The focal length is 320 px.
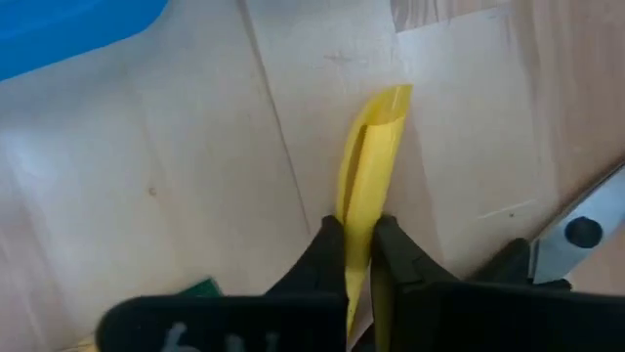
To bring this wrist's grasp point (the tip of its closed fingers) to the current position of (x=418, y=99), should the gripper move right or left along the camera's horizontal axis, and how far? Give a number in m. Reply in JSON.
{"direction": "right", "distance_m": 0.024}

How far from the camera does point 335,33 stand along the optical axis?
10.3 centimetres

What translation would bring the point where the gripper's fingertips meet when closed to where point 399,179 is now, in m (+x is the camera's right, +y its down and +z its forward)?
(0.019, -0.018, 0.003)

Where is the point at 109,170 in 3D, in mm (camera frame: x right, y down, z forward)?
(-71, -2, 109)

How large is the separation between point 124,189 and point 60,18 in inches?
2.14

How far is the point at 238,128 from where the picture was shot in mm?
107

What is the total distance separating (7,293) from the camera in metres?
0.116

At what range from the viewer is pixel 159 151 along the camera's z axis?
0.354ft

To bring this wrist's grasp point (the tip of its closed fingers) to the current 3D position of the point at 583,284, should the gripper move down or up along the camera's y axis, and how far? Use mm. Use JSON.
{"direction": "down", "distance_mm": 23}

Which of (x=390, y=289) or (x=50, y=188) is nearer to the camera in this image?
(x=390, y=289)

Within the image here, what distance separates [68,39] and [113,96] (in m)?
0.020

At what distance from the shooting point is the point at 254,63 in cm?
10.4

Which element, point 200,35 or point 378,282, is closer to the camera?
point 378,282

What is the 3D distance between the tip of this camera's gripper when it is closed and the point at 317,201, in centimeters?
1.4

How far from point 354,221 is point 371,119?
3.4cm

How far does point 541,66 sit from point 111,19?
13.9 cm

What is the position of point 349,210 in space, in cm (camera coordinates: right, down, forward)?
(1.1, 1.1, 10.4)

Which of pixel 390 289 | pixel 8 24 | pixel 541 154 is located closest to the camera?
pixel 390 289

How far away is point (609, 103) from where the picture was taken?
109mm

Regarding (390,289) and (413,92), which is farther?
(413,92)

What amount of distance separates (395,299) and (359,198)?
44 millimetres

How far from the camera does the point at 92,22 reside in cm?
9.5

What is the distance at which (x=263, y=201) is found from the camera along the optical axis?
4.42 inches

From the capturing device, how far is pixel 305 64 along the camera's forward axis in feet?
0.342

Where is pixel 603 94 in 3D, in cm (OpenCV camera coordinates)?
(9.9, -2.9, 10.9)

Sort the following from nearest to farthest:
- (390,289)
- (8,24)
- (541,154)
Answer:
(390,289)
(8,24)
(541,154)

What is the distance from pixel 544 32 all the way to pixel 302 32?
0.264 ft
